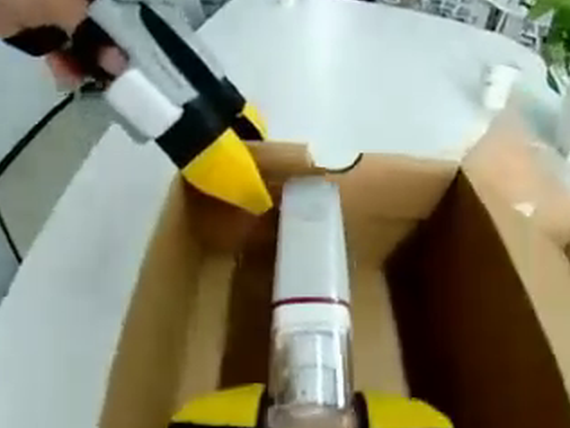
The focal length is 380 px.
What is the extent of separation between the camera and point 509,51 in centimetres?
105.4

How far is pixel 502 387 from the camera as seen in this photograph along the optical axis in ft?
0.443

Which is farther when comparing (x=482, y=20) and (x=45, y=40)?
(x=482, y=20)

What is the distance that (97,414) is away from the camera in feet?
0.532

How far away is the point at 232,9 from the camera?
895 mm

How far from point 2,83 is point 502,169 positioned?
79.74 inches

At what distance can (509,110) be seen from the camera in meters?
0.553

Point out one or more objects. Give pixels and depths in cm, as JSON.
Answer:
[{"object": "open cardboard shoe box", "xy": [515, 342], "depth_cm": 13.4}, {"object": "white tube", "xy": [310, 270], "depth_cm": 13.5}]

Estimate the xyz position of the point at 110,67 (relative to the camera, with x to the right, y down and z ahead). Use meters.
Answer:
(-0.078, -0.064, 0.147)

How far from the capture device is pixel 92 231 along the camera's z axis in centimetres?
26.2

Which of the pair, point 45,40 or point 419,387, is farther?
point 419,387

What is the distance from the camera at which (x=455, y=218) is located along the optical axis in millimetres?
205

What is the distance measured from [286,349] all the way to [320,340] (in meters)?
0.011

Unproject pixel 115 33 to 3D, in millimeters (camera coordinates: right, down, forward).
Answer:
(-72, -75, 135)

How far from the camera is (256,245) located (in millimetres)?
244

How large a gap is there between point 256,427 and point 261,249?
0.163 m

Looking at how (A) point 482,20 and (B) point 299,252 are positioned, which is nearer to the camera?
(B) point 299,252

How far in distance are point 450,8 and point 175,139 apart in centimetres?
590.0
